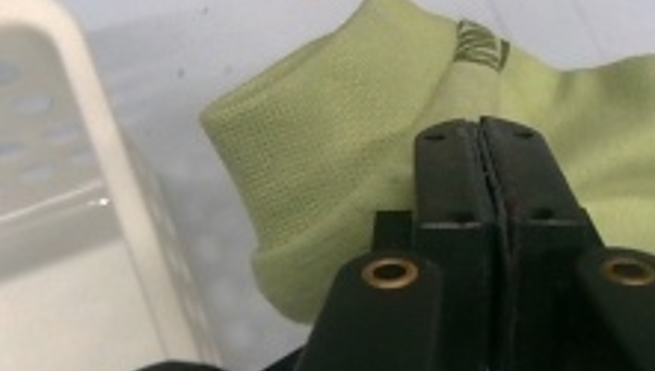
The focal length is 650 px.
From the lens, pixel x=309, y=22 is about 23 centimeters away.
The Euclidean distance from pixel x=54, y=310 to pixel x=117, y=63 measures 8 centimeters.
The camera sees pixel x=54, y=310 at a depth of 20 centimeters.
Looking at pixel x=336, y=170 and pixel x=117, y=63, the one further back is pixel x=117, y=63.
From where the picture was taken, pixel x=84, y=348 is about 20 centimeters away.
